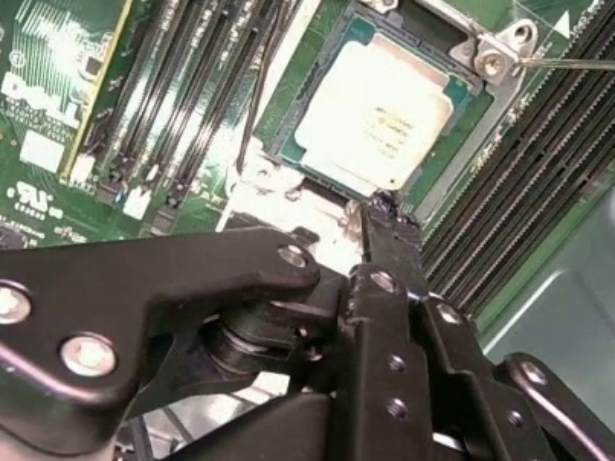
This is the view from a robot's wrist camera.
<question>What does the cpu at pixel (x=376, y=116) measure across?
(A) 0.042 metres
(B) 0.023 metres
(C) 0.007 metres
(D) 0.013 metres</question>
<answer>(A) 0.042 metres</answer>
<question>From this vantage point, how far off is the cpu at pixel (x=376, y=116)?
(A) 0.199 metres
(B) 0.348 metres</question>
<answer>(A) 0.199 metres</answer>
